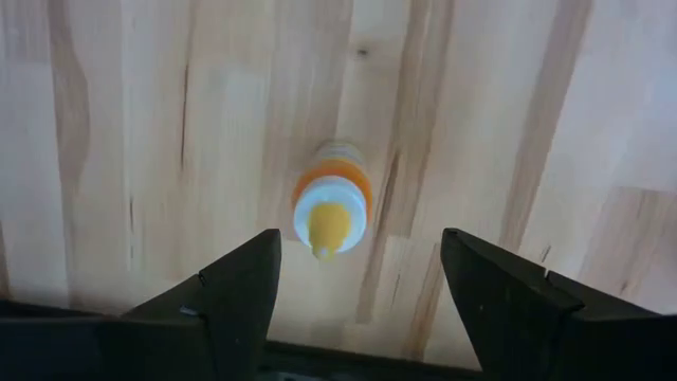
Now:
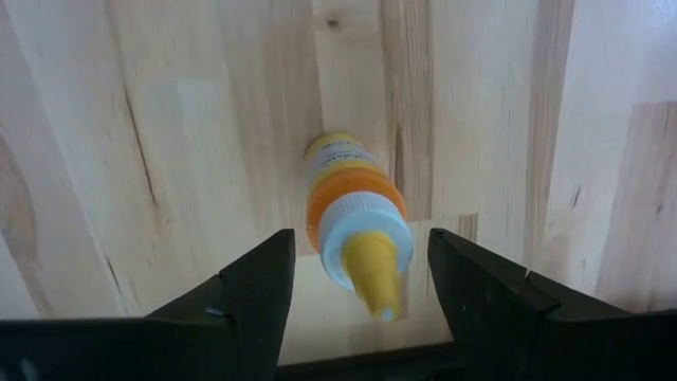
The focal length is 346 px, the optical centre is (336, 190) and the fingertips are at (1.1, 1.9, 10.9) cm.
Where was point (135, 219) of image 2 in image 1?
[164, 172]
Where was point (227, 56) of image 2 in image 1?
[273, 59]
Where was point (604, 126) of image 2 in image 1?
[582, 196]
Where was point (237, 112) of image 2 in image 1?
[268, 106]
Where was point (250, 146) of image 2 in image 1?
[271, 137]
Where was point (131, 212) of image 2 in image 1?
[162, 164]
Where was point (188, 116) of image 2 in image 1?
[229, 100]
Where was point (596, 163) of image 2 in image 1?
[569, 228]
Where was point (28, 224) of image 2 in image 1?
[80, 155]
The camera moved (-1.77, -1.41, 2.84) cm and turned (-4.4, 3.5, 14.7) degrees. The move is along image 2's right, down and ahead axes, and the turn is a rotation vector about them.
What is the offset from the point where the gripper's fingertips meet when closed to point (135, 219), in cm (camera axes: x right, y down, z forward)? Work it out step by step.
Match in image 1: (164, 172)
Lens distortion: small
Corrected for the turn = (164, 172) rotated by (4.4, -3.5, -14.7) degrees = (134, 193)
Disparity in y = 193 - 219 = -26 px
Pixels from centre = 193 - 190 = 3 px
Depth = (focal length × move down - pixels from centre × move ahead) / disparity = (346 × (-1.41) - 3 × 2.84) / (-26) = (-487.86 - 8.52) / (-26) = -496.38 / (-26) = 19.1 cm
Right of the camera = (x - centre x) × depth / focal length = (135 - 336) × 19.1 / 346 = -11.1 cm
Down from the camera = (y - centre y) × depth / focal length = (219 - 190) × 19.1 / 346 = 1.6 cm
Offset = (right, down, depth) - fingertips = (-11.1, 1.6, 19.1) - (1.1, 1.9, 10.9) = (-12.2, -0.3, 8.2) cm
Between the fingers? no
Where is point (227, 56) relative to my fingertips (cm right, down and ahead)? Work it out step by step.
Match in image 1: (273, 59)
Lens distortion: small
Corrected for the turn = (273, 59) rotated by (4.4, -3.5, -14.7) degrees = (212, 50)
Disparity in x = 212 - 227 = -15 px
Pixels from centre = 212 - 336 = -124 px
Depth = (focal length × move right - pixels from centre × move ahead) / disparity = (346 × (-1.77) - (-124) × 2.84) / (-15) = (-612.42 - (-352.16)) / (-15) = -260.26 / (-15) = 17.4 cm
Right of the camera = (x - centre x) × depth / focal length = (227 - 336) × 17.4 / 346 = -5.5 cm
Down from the camera = (y - centre y) × depth / focal length = (56 - 190) × 17.4 / 346 = -6.7 cm
Offset = (right, down, depth) - fingertips = (-5.5, -6.7, 17.4) - (1.1, 1.9, 10.9) = (-6.6, -8.6, 6.5) cm
Between the fingers? no
